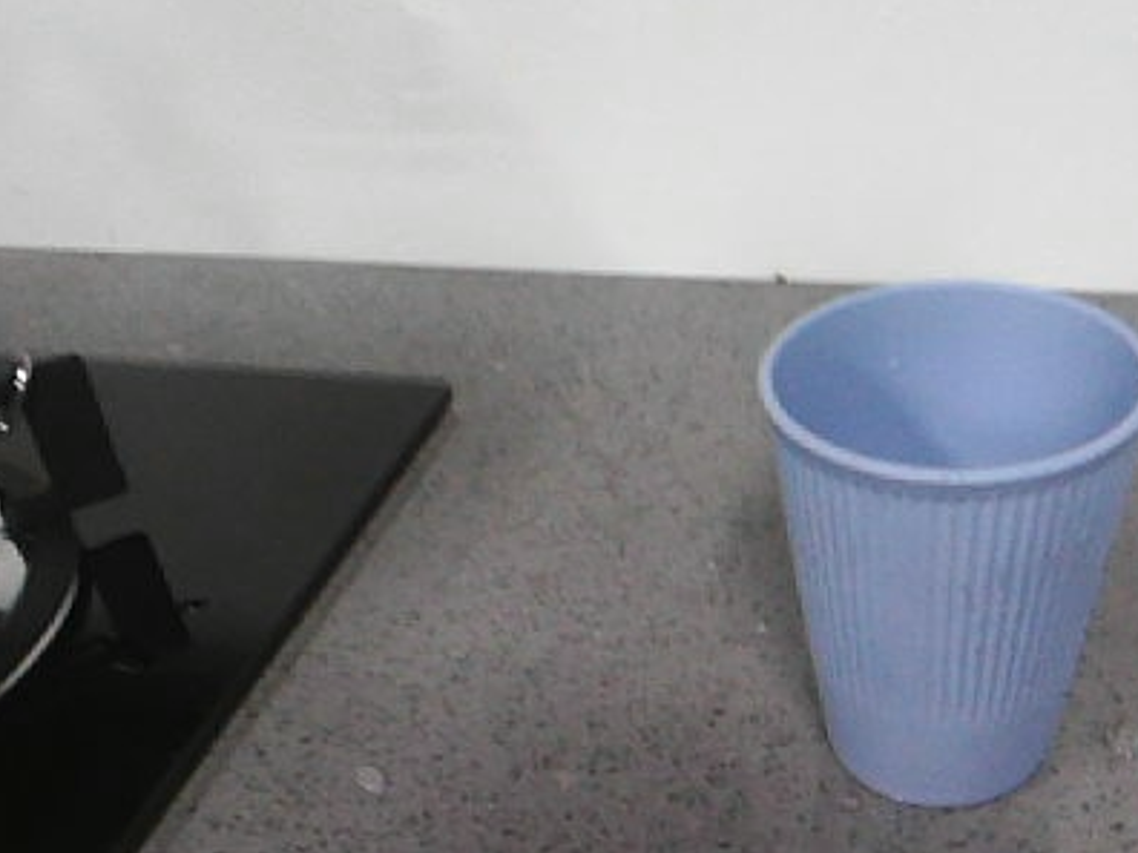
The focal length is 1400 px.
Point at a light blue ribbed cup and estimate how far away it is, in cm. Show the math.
Pixel: (958, 417)
Endpoints: (845, 766), (988, 281)
Apparent size = sqrt((988 - 845)**2 + (766 - 281)**2) = 506 px
True size ~ 11.9 cm
Distance from the camera = focal length * true size / apparent size = 1400 * 11.9 / 506 = 32.9 cm
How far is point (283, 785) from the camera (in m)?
0.36
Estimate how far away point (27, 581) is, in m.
0.41
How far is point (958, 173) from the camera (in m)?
0.52
